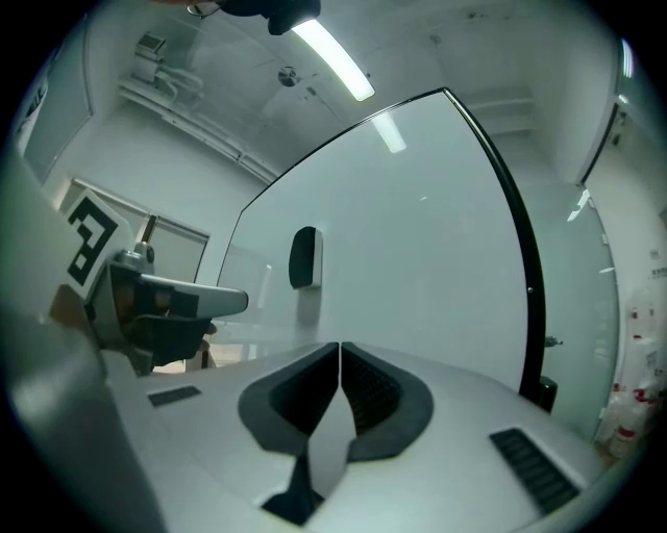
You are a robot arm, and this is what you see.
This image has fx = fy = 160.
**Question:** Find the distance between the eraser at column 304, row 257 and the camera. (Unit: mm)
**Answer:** 259 mm

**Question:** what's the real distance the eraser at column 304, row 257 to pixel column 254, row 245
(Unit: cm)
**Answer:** 36.8 cm

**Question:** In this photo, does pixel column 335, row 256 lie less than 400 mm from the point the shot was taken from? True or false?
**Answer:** true

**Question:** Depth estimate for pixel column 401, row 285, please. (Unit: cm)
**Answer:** 18.0 cm

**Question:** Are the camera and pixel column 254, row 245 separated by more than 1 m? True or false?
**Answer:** false

